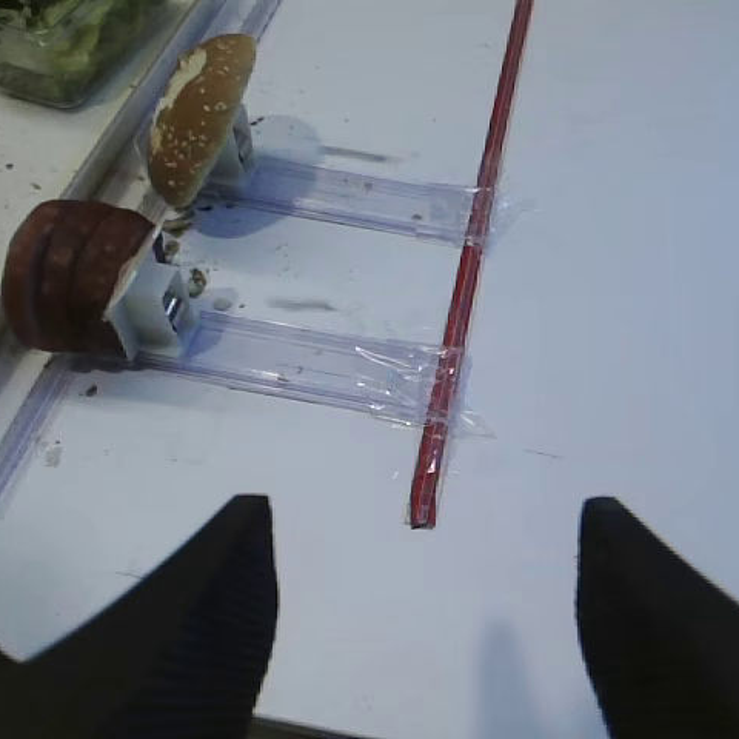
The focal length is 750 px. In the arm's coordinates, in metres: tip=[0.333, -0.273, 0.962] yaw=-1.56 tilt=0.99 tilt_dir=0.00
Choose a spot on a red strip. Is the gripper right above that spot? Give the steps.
Red strip: at (465, 285)
Where the gripper would land: (414, 727)
Error right in the image ≈ 0.023 m
Error up in the image ≈ 0.196 m
Image right, in the arm's axes = (cos(yaw), sin(yaw)) = (cos(-1.56), sin(-1.56)) = (0.011, -1.000)
Image up, in the arm's axes = (-sin(yaw), cos(yaw)) = (1.000, 0.011)
Move = error right × image right + error up × image up = 0.023 × (0.011, -1.000) + 0.196 × (1.000, 0.011) = (0.196, -0.021) m
New position = tip + move = (0.333, -0.273) + (0.196, -0.021) = (0.529, -0.294) m
Length of the move = √(0.196² + (-0.021)²) = 0.197 m
Lined up (within 0.02 m)? 0.197 ≥ 0.02, so no
